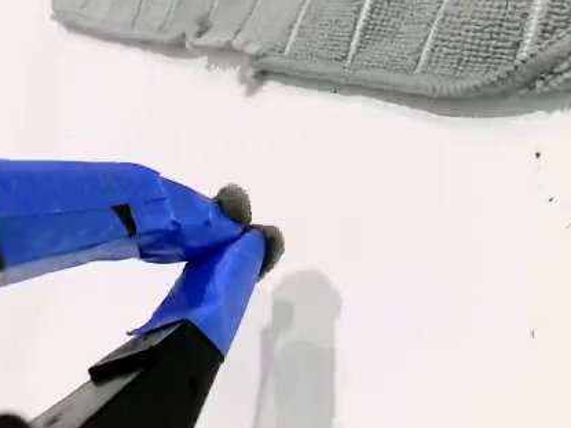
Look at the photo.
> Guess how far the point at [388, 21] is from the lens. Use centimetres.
15.7cm.
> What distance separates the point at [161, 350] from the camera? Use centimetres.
9.6cm, roughly.
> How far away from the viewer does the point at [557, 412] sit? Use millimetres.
112mm or so.
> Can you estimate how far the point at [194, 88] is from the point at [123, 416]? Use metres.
Around 0.147m.
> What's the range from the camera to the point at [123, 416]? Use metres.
0.085m.
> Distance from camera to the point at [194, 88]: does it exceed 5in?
Yes
